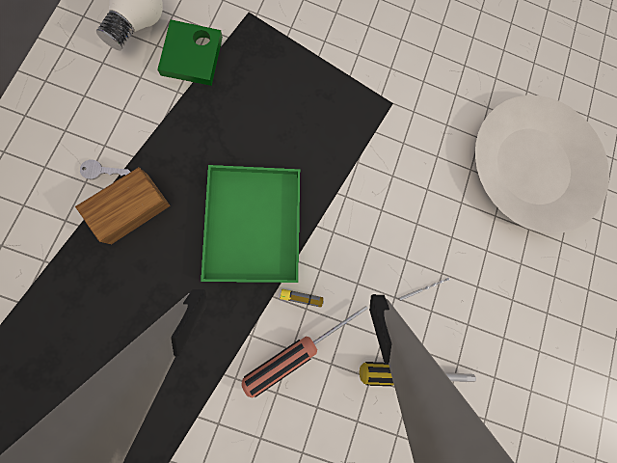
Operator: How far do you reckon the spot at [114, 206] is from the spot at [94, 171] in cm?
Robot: 6 cm.
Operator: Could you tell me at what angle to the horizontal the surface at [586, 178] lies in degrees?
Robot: 20°.
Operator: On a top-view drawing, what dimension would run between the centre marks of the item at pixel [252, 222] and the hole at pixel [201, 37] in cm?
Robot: 22 cm.
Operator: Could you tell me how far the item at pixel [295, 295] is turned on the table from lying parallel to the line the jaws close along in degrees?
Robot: 10°.
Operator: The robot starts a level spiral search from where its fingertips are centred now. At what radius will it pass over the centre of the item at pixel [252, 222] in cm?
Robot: 7 cm.
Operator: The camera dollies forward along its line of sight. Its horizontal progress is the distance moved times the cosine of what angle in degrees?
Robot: 79°.
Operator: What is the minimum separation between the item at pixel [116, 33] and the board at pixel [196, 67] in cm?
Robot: 1 cm.
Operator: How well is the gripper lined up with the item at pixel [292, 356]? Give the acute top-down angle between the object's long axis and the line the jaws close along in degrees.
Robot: 34°.
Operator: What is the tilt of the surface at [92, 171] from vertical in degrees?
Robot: 90°.
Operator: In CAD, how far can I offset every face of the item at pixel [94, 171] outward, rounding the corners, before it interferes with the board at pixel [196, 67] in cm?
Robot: 11 cm.
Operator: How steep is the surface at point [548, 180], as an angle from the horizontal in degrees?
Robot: 0°.
